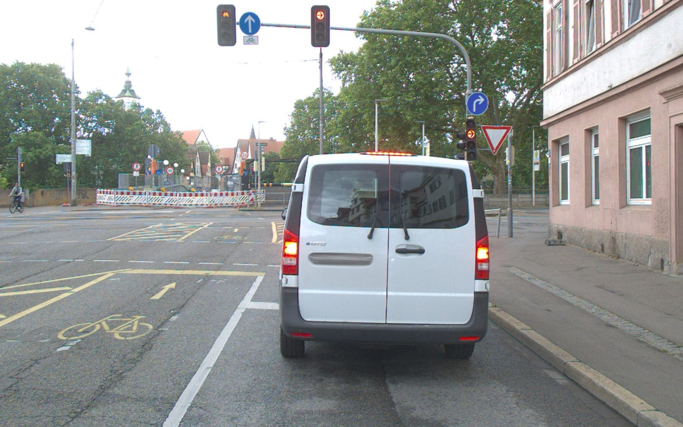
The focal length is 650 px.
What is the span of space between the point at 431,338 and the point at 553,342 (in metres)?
1.86

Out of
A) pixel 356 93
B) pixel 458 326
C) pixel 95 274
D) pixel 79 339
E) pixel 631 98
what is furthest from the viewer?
pixel 356 93

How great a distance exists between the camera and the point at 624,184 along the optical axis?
1396cm

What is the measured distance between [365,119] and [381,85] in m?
2.51

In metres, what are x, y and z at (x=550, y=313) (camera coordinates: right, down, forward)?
(2.63, 1.19, 8.16)

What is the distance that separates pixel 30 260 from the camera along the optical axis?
533 inches

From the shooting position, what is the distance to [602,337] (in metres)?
6.86

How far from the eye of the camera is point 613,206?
1443 cm

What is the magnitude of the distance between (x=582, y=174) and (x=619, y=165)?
7.70 feet

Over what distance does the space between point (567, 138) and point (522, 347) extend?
12825 mm

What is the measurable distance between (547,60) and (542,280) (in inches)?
398

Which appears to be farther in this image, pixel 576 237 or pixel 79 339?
pixel 576 237

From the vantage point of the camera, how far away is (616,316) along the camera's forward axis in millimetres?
8269

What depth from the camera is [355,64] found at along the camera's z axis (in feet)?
146

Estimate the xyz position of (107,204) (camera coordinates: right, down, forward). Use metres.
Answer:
(-16.44, -0.58, 45.97)

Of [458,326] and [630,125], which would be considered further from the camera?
[630,125]

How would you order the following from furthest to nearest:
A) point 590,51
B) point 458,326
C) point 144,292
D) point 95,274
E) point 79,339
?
1. point 590,51
2. point 95,274
3. point 144,292
4. point 79,339
5. point 458,326

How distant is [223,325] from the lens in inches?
301

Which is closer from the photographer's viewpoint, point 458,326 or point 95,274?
point 458,326

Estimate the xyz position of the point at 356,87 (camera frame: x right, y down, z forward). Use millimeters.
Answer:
(997, -8056, 43556)

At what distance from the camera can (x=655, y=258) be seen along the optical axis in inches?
485

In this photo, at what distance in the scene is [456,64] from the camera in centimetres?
5164

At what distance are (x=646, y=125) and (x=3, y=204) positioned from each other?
1710 inches
